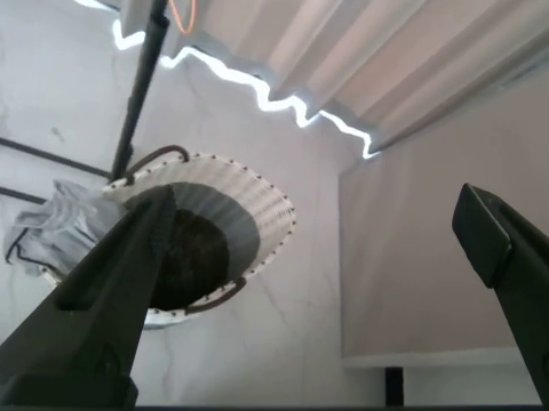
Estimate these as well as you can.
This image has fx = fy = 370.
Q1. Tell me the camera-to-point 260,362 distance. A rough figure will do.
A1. Looks like 1.2 meters.

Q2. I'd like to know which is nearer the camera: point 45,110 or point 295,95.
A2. Going with point 45,110.

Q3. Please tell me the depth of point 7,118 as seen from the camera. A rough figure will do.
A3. About 1.1 meters.

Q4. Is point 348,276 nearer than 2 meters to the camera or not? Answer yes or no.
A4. yes

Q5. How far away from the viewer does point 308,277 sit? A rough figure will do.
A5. Looks like 1.4 meters.

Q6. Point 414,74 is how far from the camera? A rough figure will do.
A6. 1.4 meters.

